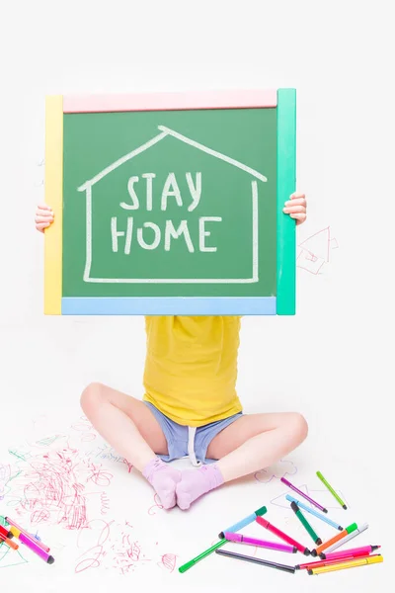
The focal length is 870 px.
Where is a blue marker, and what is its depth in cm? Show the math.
Pixel: (313, 512)
Edges: (286, 495), (342, 529)
Size in pixels = sqrt((342 - 286)^2 + (529 - 495)^2) = 66 px
True size ≈ 12.2 cm
Depth = focal length * true size / size in pixels = 870 * 12.2 / 66 = 160.8 cm
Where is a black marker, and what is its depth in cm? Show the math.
Pixel: (256, 560)
Edges: (215, 550), (294, 570)
Size in pixels = sqrt((294 - 215)^2 + (570 - 550)^2) = 81 px
True size ≈ 13.8 cm
Depth = focal length * true size / size in pixels = 870 * 13.8 / 81 = 148.2 cm
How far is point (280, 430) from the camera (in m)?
1.76
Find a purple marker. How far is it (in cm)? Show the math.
Pixel: (259, 543)
Edges: (223, 534), (296, 550)
Size in pixels = sqrt((296 - 223)^2 + (550 - 534)^2) = 75 px
True size ≈ 13.0 cm
Depth = focal length * true size / size in pixels = 870 * 13.0 / 75 = 150.8 cm
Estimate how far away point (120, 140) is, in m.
1.63
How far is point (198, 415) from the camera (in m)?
1.84
